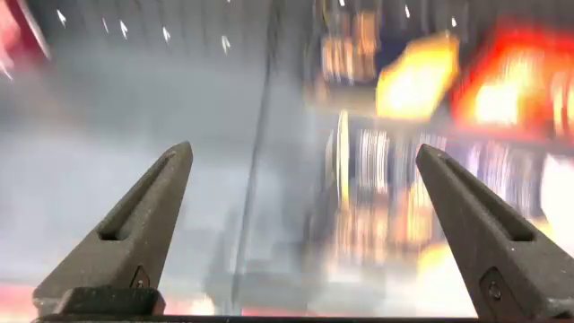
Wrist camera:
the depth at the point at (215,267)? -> approx. 22.4 centimetres
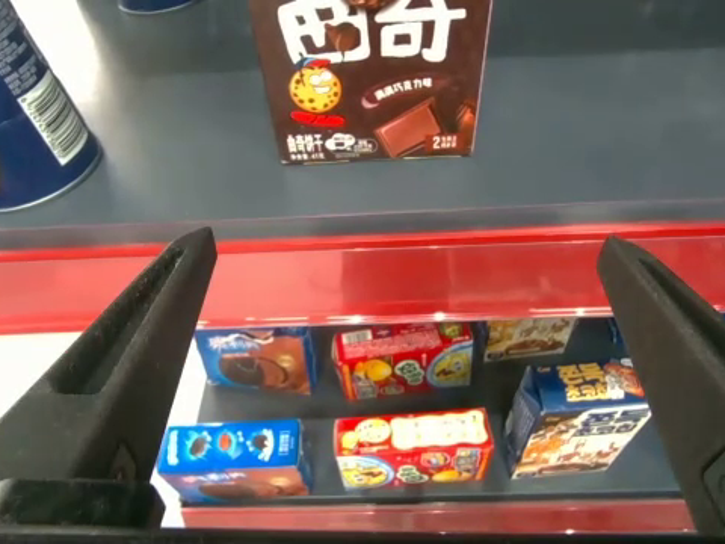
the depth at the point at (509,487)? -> approx. 49.4 centimetres
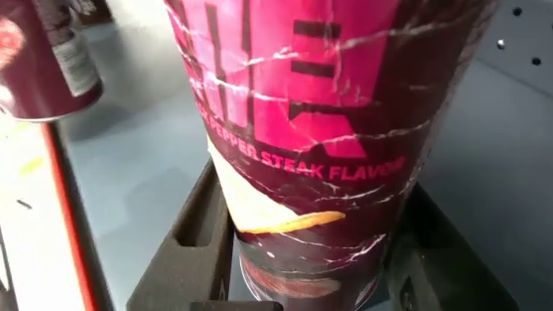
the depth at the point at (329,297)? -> approx. 10.2 centimetres
